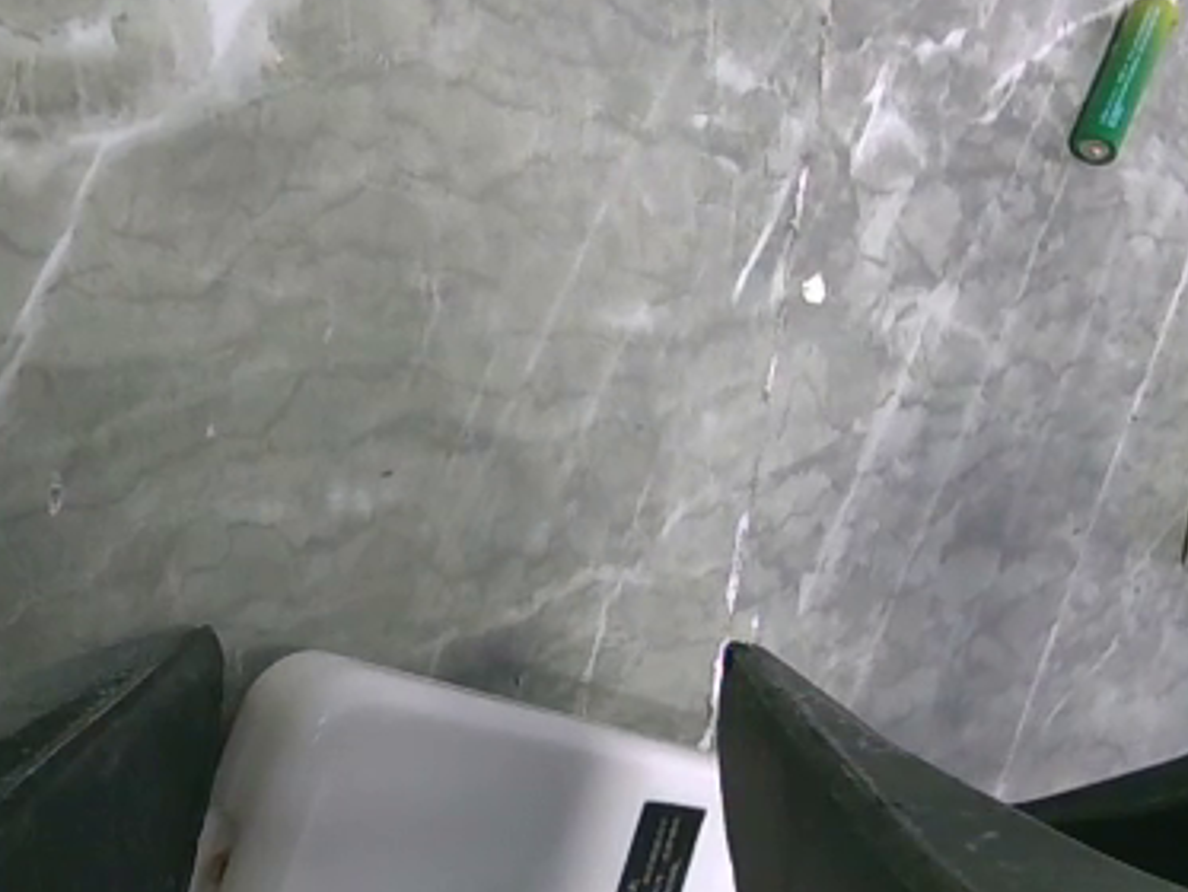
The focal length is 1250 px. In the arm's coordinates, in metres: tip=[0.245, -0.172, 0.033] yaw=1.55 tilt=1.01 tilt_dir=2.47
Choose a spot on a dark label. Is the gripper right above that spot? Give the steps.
Dark label: pixel (667, 829)
Going straight down, the gripper lands at: (343, 630)
Offset right in the picture ≈ 0.047 m
Offset up in the picture ≈ -0.035 m
Picture right, in the arm's axes = (cos(yaw), sin(yaw)) = (cos(1.55), sin(1.55)) = (0.021, 1.000)
Picture up, in the arm's axes = (-sin(yaw), cos(yaw)) = (-1.000, 0.021)
Move = offset right × picture right + offset up × picture up = 0.047 × (0.021, 1.000) + (-0.035) × (-1.000, 0.021) = (0.036, 0.046) m
Target = tip + move = (0.245, -0.172) + (0.036, 0.046) = (0.281, -0.126) m
Length of the move = √(0.036² + 0.046²) = 0.058 m
Lined up (within 0.02 m)? 0.058 ≥ 0.02, so no
